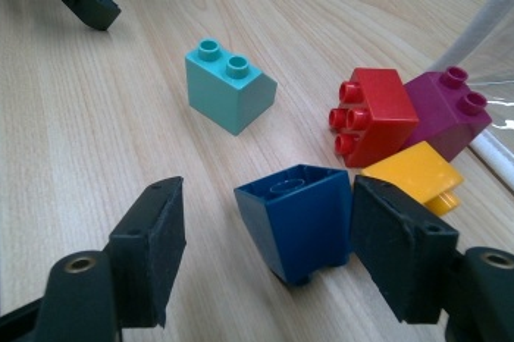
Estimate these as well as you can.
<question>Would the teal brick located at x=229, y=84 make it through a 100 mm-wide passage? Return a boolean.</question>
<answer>true</answer>
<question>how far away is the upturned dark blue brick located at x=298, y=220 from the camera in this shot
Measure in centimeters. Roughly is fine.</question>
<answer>The z-distance from the camera to the upturned dark blue brick located at x=298, y=220 is 10 cm.</answer>
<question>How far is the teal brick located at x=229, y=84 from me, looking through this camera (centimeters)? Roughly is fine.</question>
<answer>The range from the camera to the teal brick located at x=229, y=84 is 13 cm.</answer>
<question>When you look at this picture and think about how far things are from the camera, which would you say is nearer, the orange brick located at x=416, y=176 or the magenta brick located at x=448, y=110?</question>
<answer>In the depth comparison of the orange brick located at x=416, y=176 and the magenta brick located at x=448, y=110, the closer one is the orange brick.</answer>
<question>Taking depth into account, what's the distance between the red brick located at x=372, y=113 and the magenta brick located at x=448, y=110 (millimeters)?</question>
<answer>Measured point to point, the red brick located at x=372, y=113 and the magenta brick located at x=448, y=110 are 36 mm apart.</answer>
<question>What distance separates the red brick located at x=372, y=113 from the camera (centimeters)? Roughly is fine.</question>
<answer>The red brick located at x=372, y=113 is at a depth of 12 cm.</answer>
